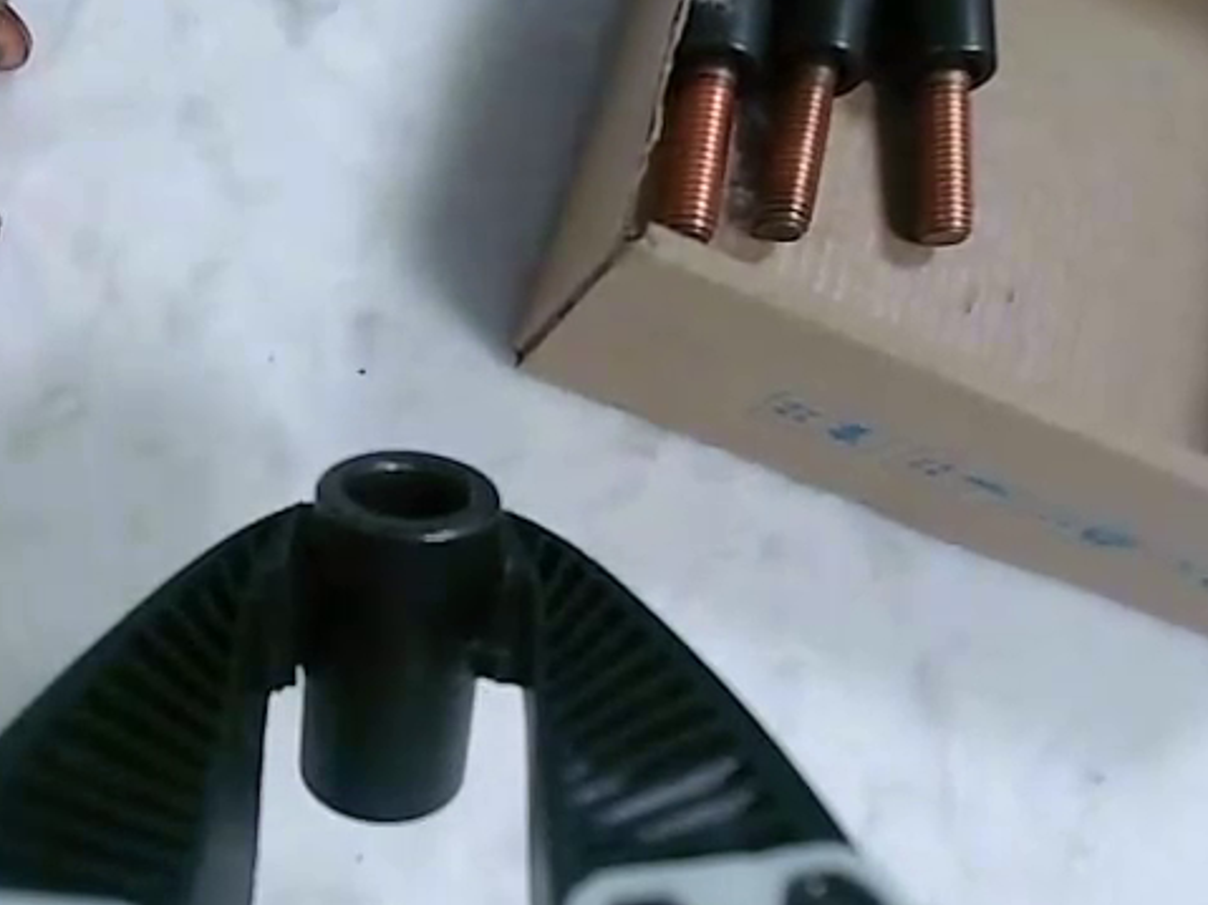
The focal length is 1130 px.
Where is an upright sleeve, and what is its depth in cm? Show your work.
Location: (394, 676)
Edge pixels: (413, 452), (413, 820)
Size in the image = 820 - 452 = 368 px
Actual size: about 4.2 cm
Depth = focal length * actual size / size in the image = 1130 * 4.2 / 368 = 12.9 cm
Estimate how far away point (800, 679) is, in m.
0.181
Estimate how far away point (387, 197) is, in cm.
19.4
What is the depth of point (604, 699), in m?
0.101
